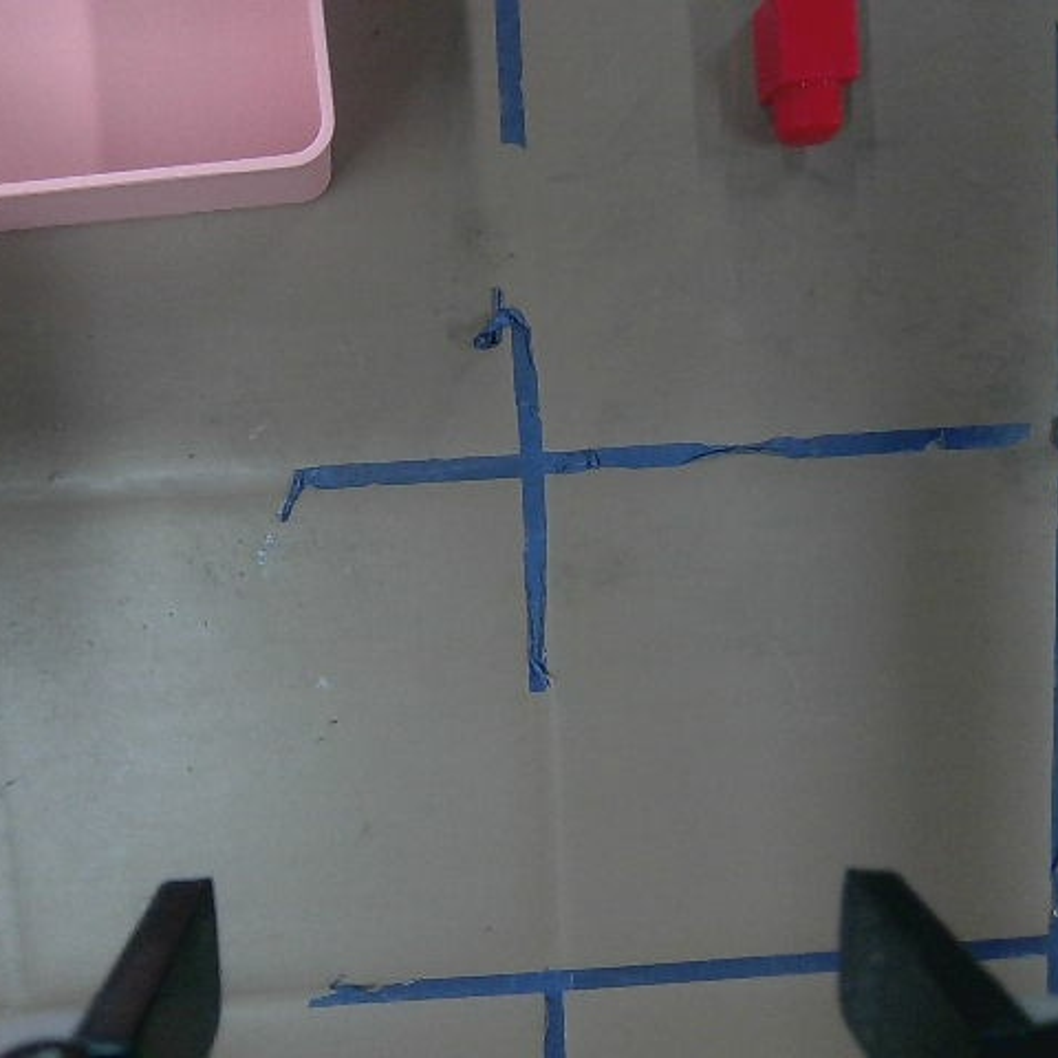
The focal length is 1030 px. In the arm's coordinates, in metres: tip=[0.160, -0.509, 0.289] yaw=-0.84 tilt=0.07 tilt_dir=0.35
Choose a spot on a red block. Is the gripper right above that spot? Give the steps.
Red block: at (807, 38)
Spot straight below the gripper: (460, 627)
Offset right in the picture ≈ 0.139 m
Offset up in the picture ≈ 0.234 m
Picture right, in the arm's axes = (cos(yaw), sin(yaw)) = (cos(-0.84), sin(-0.84)) = (0.667, -0.745)
Picture up, in the arm's axes = (-sin(yaw), cos(yaw)) = (0.745, 0.667)
Move = offset right · picture right + offset up · picture up = 0.139 · (0.667, -0.745) + 0.234 · (0.745, 0.667) = (0.267, 0.053) m
Goal = tip + move = (0.160, -0.509) + (0.267, 0.053) = (0.427, -0.456) m
Length of the move = √(0.267² + 0.053²) = 0.272 m
Lined up (within 0.02 m)? 0.272 ≥ 0.02, so no
